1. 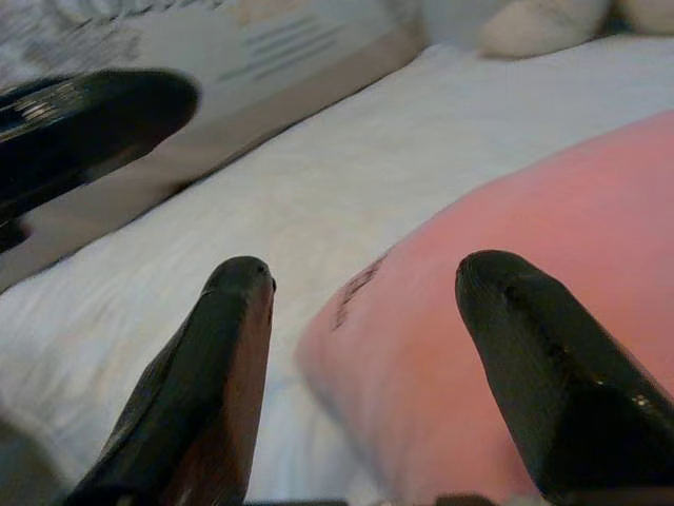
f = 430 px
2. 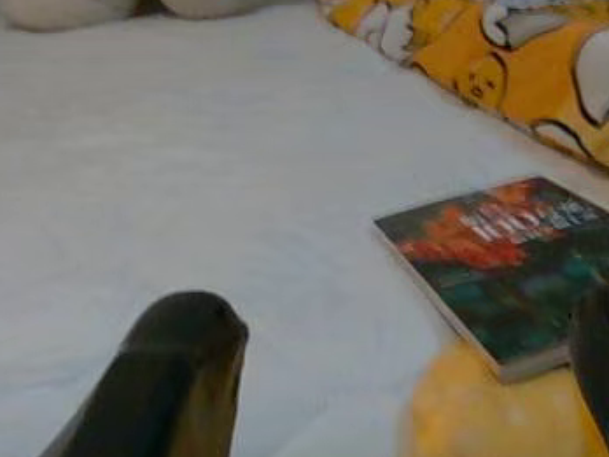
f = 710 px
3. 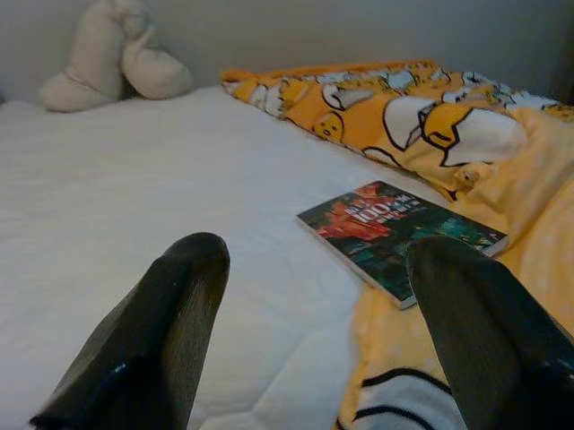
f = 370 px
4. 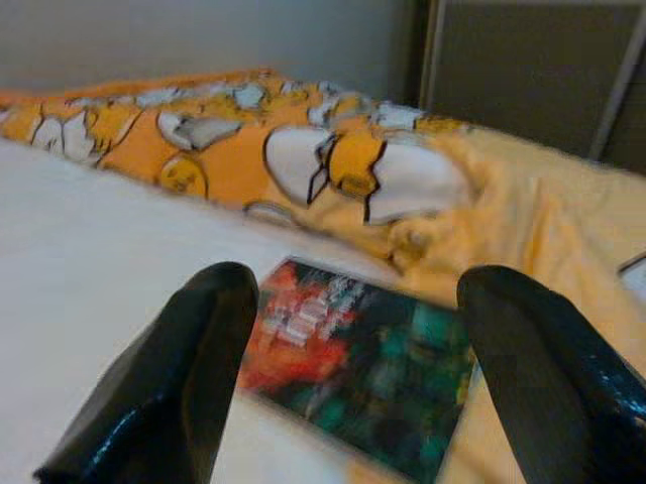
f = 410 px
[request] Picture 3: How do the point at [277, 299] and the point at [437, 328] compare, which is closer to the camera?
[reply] The point at [437, 328].
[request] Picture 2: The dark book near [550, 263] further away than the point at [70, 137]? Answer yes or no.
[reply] No.
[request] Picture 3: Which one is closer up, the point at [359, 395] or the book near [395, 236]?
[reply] The point at [359, 395].
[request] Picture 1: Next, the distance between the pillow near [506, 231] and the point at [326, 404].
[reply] 7.1 inches.
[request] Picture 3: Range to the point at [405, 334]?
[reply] 12.5 inches.
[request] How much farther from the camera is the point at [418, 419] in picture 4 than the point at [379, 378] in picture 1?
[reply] 2.8 inches.
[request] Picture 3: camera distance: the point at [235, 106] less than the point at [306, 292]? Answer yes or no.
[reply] No.
